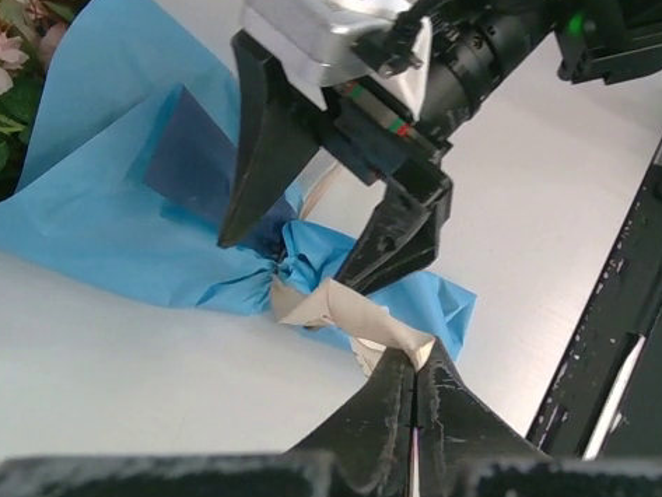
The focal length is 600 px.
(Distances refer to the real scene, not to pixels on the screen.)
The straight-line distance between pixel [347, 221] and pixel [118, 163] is 19cm.
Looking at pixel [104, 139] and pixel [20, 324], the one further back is pixel [20, 324].
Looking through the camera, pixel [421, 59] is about 23cm away.
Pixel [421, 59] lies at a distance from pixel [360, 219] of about 31cm.
